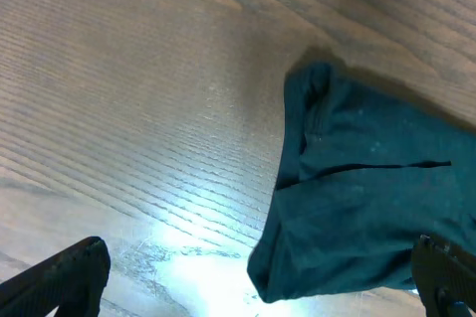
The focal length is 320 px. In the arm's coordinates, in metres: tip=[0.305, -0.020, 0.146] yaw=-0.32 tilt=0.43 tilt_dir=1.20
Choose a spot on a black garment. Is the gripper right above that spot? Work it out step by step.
Black garment: at (390, 177)
Where the gripper would land: (256, 177)
Offset right in the image ≈ 0.103 m
Offset up in the image ≈ 0.001 m
Image right, in the arm's axes = (cos(yaw), sin(yaw)) = (cos(-0.32), sin(-0.32)) = (0.949, -0.315)
Image up, in the arm's axes = (-sin(yaw), cos(yaw)) = (0.315, 0.949)
Move = offset right × image right + offset up × image up = 0.103 × (0.949, -0.315) + 0.001 × (0.315, 0.949) = (0.098, -0.031) m
Goal = tip + move = (0.305, -0.020) + (0.098, -0.031) = (0.403, -0.051) m
Length of the move = √(0.098² + (-0.031)²) = 0.103 m
Lined up (within 0.02 m)? 0.103 ≥ 0.02, so no
